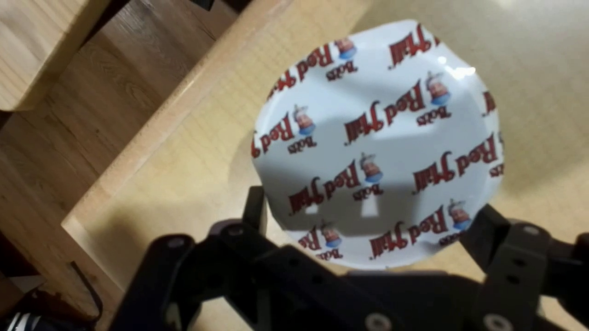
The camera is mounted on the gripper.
| the white red-lettered lid at pixel (x=377, y=143) grip opening | 3.6in |
| the white red-lettered lid at pixel (x=377, y=143) depth (from camera) | 5.0in |
